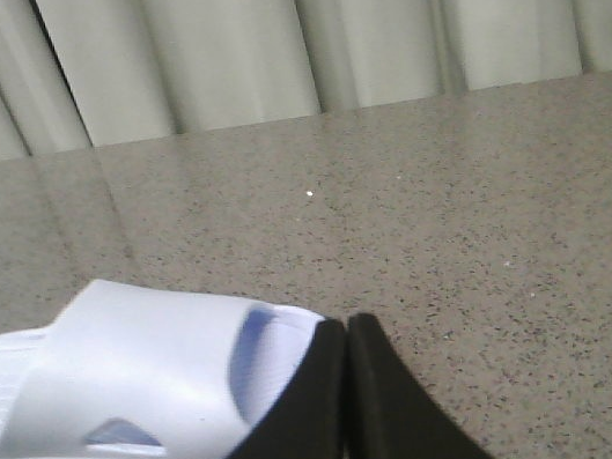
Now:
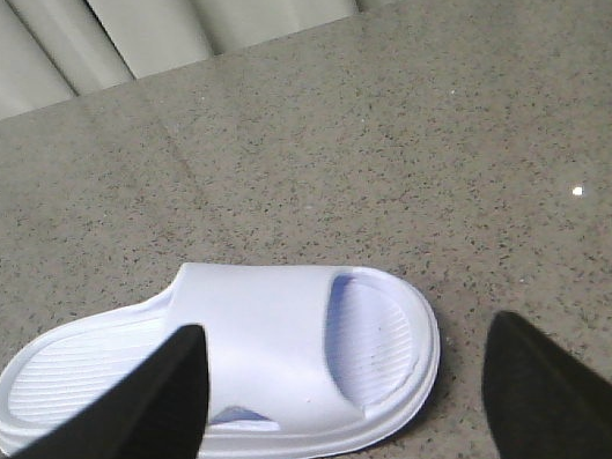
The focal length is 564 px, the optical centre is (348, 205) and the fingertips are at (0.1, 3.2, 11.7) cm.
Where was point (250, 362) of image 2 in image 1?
[145, 373]
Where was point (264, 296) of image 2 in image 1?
[173, 314]
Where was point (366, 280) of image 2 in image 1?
[287, 318]
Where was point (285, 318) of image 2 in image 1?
[191, 336]
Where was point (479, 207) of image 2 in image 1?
[412, 271]
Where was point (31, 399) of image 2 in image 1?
out of view
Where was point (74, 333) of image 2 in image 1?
out of view
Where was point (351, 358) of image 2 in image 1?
[259, 395]
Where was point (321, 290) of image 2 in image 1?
[235, 317]
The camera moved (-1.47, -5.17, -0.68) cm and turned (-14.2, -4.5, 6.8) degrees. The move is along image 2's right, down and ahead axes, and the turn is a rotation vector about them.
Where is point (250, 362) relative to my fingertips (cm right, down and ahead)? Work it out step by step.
In image 1: (145, 373)
Lens distortion: small
Corrected for the turn = (145, 373) rotated by (14.2, 4.5, -6.8) degrees = (213, 245)
Disparity in y = 245 − 362 = -117 px
Pixels from centre = 245 − 205 = 40 px
Depth = (focal length × move down − pixels from centre × move ahead) / disparity = (564 × (-5.17) − 40 × (-0.68)) / (-117) = (-2915.88 − (-27.2)) / (-117) = -2888.68 / (-117) = 24.7 cm
Right of the camera = (x − centre x) × depth / focal length = (250 − 348) × 24.7 / 564 = -4.3 cm
Down from the camera = (y − centre y) × depth / focal length = (362 − 205) × 24.7 / 564 = 6.9 cm
From the fingertips = (right, down, depth) − fingertips = (-4.3, 6.9, 24.7) − (0.1, 3.2, 11.7) = (-4.4, 3.7, 13.0) cm
If I closed now, would that point be between the fingertips? no
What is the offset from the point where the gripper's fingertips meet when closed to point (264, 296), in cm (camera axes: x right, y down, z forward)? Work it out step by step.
In image 1: (173, 314)
Lens distortion: small
Corrected for the turn = (173, 314) rotated by (14.2, 4.5, -6.8) degrees = (229, 189)
Disparity in y = 189 − 296 = -107 px
Pixels from centre = 189 − 205 = -16 px
Depth = (focal length × move down − pixels from centre × move ahead) / disparity = (564 × (-5.17) − (-16) × (-0.68)) / (-107) = (-2915.88 − 10.88) / (-107) = -2926.76 / (-107) = 27.4 cm
Right of the camera = (x − centre x) × depth / focal length = (264 − 348) × 27.4 / 564 = -4.1 cm
Down from the camera = (y − centre y) × depth / focal length = (296 − 205) × 27.4 / 564 = 4.4 cm
From the fingertips = (right, down, depth) − fingertips = (-4.1, 4.4, 27.4) − (0.1, 3.2, 11.7) = (-4.2, 1.2, 15.7) cm
If I closed now, would that point be between the fingertips? no
